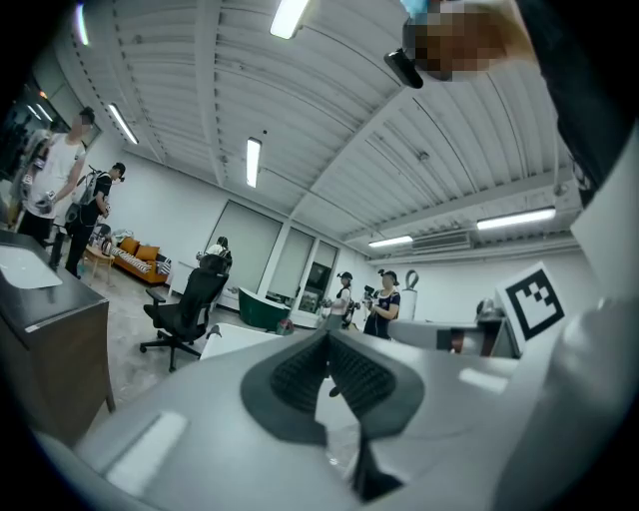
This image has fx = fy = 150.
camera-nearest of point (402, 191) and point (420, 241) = point (402, 191)
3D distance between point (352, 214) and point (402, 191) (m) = 1.23
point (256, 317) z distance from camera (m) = 2.68
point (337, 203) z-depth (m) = 2.88
